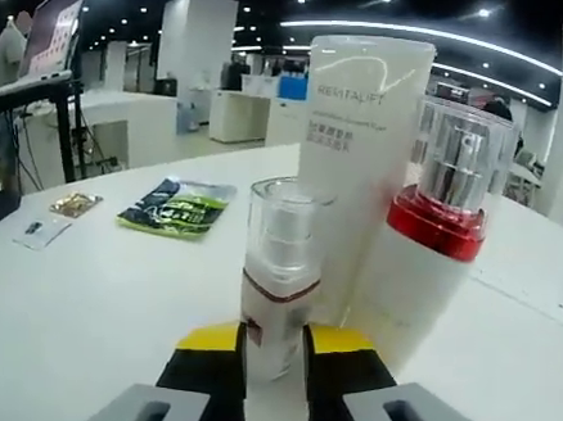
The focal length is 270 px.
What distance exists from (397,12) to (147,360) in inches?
194.18

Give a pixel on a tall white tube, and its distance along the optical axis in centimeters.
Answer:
[356, 162], 10.3 centimeters

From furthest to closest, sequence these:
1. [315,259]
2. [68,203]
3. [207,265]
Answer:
[68,203]
[207,265]
[315,259]

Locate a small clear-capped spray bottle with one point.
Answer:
(282,279)

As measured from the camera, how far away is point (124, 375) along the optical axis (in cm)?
13.1

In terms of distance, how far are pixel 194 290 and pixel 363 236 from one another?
166 mm

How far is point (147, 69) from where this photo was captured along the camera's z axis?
14.633ft

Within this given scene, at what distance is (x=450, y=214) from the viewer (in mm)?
79

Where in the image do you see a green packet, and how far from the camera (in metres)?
(175, 208), 0.325 metres

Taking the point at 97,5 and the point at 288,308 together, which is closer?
the point at 288,308

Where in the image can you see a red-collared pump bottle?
(437, 227)

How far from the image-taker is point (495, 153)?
0.07 metres

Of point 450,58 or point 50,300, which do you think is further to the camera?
point 450,58

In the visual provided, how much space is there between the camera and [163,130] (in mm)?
1815

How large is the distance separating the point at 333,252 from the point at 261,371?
0.08 meters

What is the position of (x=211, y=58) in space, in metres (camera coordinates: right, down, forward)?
(-1.224, -2.687, 4.144)

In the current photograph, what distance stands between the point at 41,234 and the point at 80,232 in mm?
56

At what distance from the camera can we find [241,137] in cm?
357.2

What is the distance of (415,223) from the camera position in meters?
0.08

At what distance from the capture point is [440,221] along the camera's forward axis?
0.08 m

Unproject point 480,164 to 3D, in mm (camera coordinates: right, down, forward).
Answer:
(67, -15, 73)
